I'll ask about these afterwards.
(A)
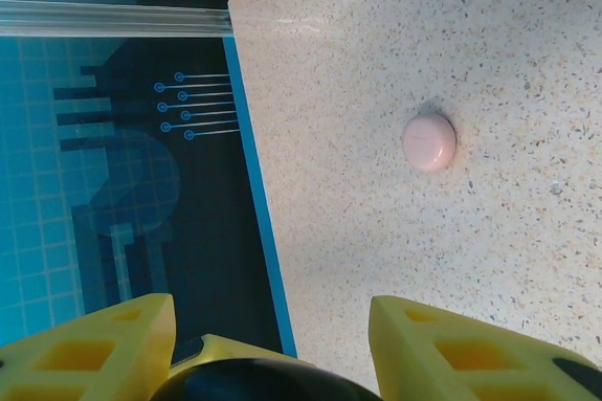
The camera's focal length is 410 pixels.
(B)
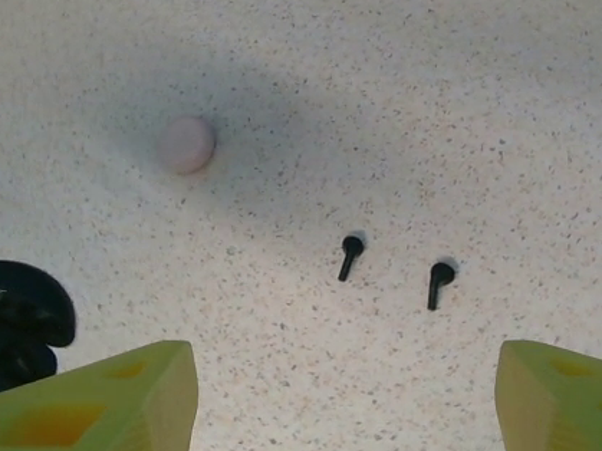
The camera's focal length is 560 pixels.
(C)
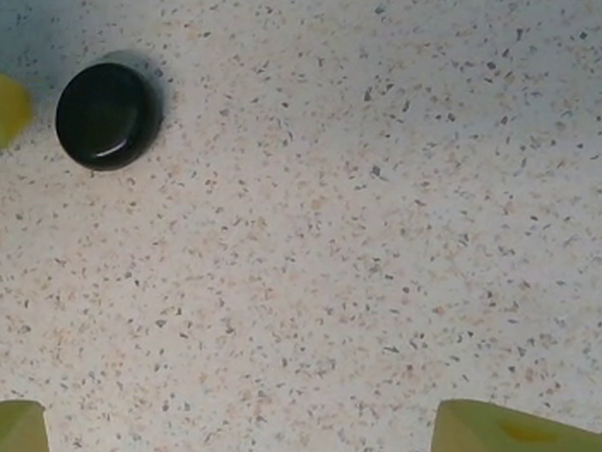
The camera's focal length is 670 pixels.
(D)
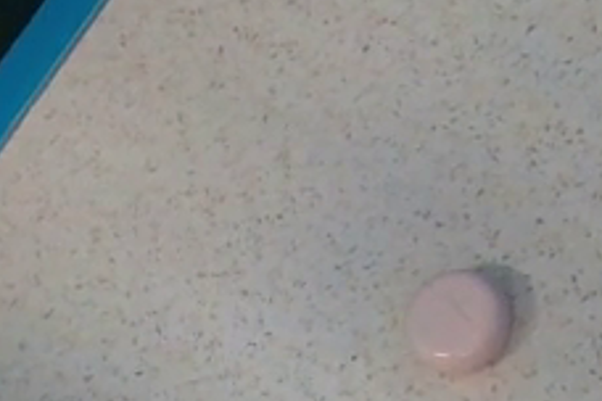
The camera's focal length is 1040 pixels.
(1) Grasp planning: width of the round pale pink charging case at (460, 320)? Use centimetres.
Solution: The real width of the round pale pink charging case at (460, 320) is roughly 4.5 cm.
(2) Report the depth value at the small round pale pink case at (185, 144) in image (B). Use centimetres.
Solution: The distance from the camera to the small round pale pink case at (185, 144) in image (B) is 46.0 cm.
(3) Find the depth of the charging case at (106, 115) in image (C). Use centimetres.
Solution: The camera's distance to the charging case at (106, 115) in image (C) comes out to 29.5 cm.
